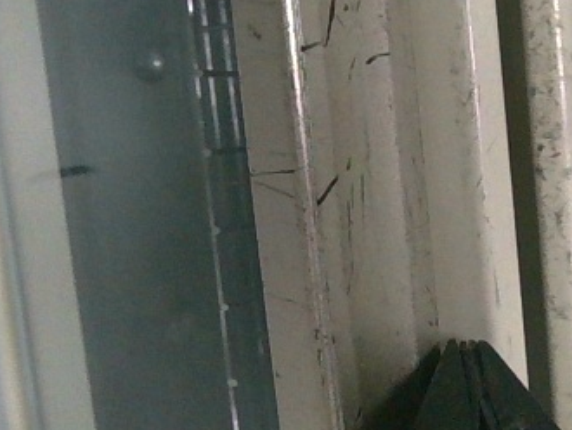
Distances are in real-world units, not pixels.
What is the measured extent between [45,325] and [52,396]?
2.5 centimetres

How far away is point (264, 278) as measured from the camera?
0.090 metres

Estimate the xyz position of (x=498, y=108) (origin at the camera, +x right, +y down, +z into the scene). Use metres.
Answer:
(0.029, -0.015, 0.093)

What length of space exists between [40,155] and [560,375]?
0.191 metres

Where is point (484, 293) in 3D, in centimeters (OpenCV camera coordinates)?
(2.7, 1.1, 9.3)

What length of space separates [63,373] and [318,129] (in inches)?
7.58

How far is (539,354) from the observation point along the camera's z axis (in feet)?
0.331

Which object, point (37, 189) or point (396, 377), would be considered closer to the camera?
point (396, 377)

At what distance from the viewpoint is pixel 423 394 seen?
0.097 metres

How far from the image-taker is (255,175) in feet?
0.292

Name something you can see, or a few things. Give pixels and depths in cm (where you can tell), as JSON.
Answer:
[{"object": "scratched handle", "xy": [418, 123], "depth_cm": 9.5}, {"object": "glass window", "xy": [123, 210]}]

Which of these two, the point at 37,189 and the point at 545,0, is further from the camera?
the point at 37,189

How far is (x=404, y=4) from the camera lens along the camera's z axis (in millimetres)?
93

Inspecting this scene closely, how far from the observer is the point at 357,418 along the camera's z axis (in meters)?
0.091

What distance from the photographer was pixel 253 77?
87mm

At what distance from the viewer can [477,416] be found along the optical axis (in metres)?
0.077
